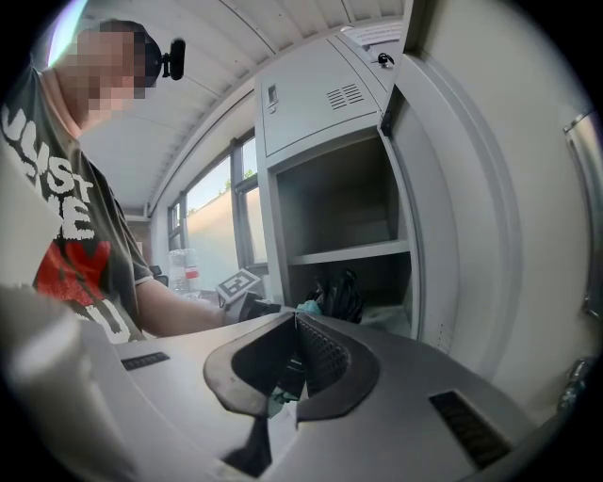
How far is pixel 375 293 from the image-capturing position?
1.736 ft

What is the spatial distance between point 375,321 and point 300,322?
36.1cm

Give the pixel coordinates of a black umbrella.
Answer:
(340, 296)

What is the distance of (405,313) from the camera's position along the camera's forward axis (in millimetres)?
321

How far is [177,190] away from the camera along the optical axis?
2.064 meters

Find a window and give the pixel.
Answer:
[212,217]

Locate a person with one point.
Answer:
[75, 235]

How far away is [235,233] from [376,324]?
1.358 m

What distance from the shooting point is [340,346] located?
0.060m

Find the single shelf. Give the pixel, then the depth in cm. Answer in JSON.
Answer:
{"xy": [349, 253], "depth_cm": 27.4}

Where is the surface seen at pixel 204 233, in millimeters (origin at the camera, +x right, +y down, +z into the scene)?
(-1349, -89, 1763)

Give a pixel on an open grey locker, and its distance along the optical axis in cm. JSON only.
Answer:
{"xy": [274, 187], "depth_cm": 31.4}

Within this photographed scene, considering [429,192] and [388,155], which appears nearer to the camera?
[429,192]

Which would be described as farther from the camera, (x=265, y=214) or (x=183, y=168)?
(x=183, y=168)

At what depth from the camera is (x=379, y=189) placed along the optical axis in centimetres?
54.8

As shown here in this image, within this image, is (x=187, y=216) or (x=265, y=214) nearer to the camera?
(x=265, y=214)

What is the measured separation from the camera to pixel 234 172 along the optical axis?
4.471 feet

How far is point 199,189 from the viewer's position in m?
1.882

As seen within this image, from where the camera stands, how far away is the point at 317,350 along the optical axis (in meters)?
0.077

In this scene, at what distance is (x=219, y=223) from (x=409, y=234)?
6.007 feet

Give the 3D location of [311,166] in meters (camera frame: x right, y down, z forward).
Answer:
(0.022, -0.172, 0.306)

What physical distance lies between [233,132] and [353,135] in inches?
69.13
